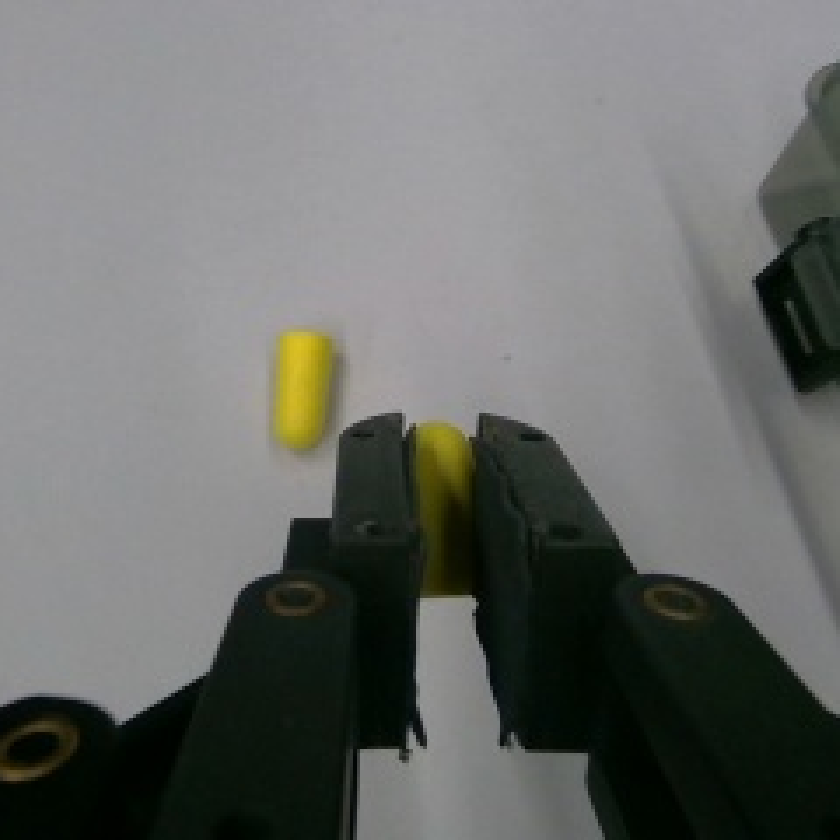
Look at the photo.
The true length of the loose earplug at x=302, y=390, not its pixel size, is 2.5 cm.
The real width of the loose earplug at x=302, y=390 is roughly 1.3 cm.
